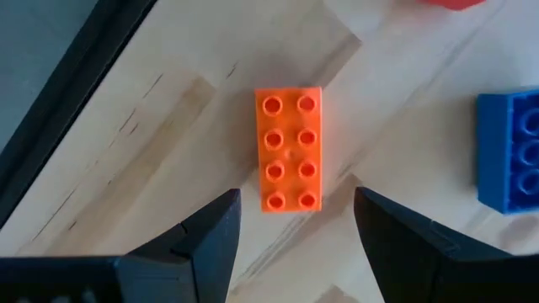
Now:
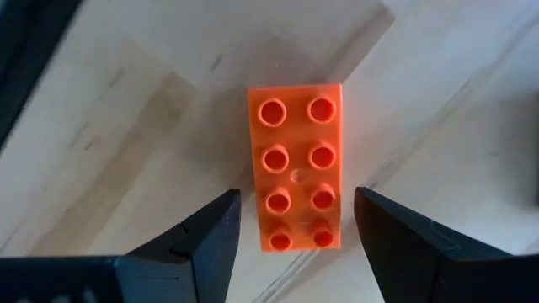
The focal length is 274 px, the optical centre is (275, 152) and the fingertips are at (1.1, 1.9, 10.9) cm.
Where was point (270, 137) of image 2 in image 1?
[270, 123]
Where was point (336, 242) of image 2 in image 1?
[318, 205]
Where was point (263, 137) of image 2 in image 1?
[265, 123]
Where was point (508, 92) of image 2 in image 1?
[446, 97]
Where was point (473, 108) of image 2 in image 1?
[422, 109]
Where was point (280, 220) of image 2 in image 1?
[276, 186]
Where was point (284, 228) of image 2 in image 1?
[278, 192]
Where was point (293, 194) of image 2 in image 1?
[286, 166]
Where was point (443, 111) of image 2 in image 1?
[400, 110]
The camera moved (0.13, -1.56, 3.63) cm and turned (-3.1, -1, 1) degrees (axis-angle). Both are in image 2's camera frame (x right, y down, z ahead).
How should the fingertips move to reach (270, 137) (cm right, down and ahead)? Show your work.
In image 1: (270, 123)
Lens distortion: small
Without the rotation = (270, 123) rotated by (3.1, 1, -1) degrees = (274, 108)
Disparity in y = 108 - 137 = -29 px
Pixels from centre = 108 - 152 = -44 px
Depth = (focal length · move down - pixels from centre · move ahead) / disparity = (274 · (-1.56) - (-44) · 3.63) / (-29) = (-427.44 - (-159.72)) / (-29) = -267.72 / (-29) = 9.2 cm
Right of the camera = (x - centre x) · depth / focal length = (270 - 275) · 9.2 / 274 = -0.2 cm
Down from the camera = (y - centre y) · depth / focal length = (137 - 152) · 9.2 / 274 = -0.5 cm
Offset = (right, down, depth) - fingertips = (-0.2, -0.5, 9.2) - (1.1, 1.9, 10.9) = (-1.3, -2.4, -1.7) cm
Between the fingers? no
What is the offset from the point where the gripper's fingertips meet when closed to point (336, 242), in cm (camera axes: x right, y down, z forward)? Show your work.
In image 1: (318, 205)
Lens distortion: small
Without the rotation = (318, 205) rotated by (3.1, 1, -1) degrees = (323, 189)
Disparity in y = 189 - 242 = -53 px
Pixels from centre = 189 - 152 = 37 px
Depth = (focal length · move down - pixels from centre · move ahead) / disparity = (274 · (-1.56) - 37 · 3.63) / (-53) = (-427.44 - 134.31) / (-53) = -561.75 / (-53) = 10.6 cm
Right of the camera = (x - centre x) · depth / focal length = (336 - 275) · 10.6 / 274 = 2.4 cm
Down from the camera = (y - centre y) · depth / focal length = (242 - 152) · 10.6 / 274 = 3.5 cm
Offset = (right, down, depth) - fingertips = (2.4, 3.5, 10.6) - (1.1, 1.9, 10.9) = (1.3, 1.6, -0.3) cm
Between the fingers? maybe
